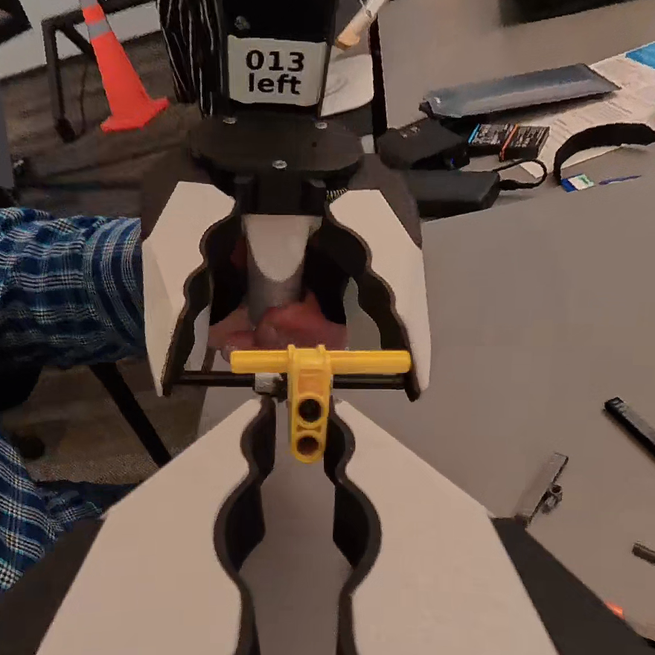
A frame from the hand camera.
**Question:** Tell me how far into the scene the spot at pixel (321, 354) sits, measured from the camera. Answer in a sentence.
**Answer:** In this image, the depth of the spot at pixel (321, 354) is roughly 13.6 centimeters.

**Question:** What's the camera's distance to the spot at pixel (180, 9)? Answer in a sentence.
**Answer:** The distance from the camera to the spot at pixel (180, 9) is 196.0 centimeters.

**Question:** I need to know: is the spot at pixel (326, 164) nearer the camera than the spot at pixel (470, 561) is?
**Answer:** No

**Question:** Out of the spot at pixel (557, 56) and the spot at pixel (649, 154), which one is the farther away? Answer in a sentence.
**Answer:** Given the spot at pixel (557, 56) and the spot at pixel (649, 154), the farther one from the lens is the spot at pixel (557, 56).

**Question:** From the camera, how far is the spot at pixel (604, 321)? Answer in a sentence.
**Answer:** In this image, the depth of the spot at pixel (604, 321) is roughly 45.6 centimeters.

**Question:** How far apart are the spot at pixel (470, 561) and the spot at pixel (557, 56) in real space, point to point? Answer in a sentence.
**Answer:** The straight-line distance between the spot at pixel (470, 561) and the spot at pixel (557, 56) is 96.7 centimeters.

